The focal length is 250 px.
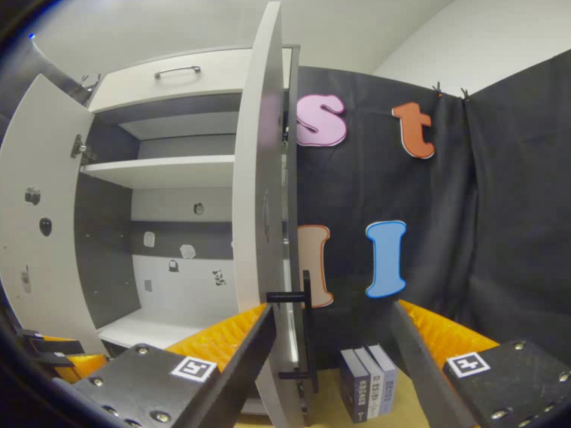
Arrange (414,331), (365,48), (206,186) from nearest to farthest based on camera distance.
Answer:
(414,331) < (206,186) < (365,48)

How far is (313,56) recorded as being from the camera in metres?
1.758

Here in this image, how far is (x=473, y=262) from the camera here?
66.4 centimetres

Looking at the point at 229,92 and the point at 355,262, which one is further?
the point at 355,262

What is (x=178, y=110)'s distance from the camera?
1.538 feet

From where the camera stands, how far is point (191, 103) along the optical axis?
1.458 ft

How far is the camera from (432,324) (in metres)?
0.098

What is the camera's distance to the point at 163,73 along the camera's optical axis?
413mm

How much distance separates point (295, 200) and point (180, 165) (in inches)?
9.32

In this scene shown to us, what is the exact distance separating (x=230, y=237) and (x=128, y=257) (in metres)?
0.358

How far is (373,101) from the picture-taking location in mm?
757

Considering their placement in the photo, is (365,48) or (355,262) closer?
(355,262)

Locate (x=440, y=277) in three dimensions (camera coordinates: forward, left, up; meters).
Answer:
(0.660, -0.513, -0.257)

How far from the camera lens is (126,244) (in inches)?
24.84

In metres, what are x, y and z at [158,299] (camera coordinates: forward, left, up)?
(0.659, 0.425, -0.312)

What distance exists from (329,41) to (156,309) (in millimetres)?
2337

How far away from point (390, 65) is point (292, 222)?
2101 mm

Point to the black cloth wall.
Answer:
[561, 231]
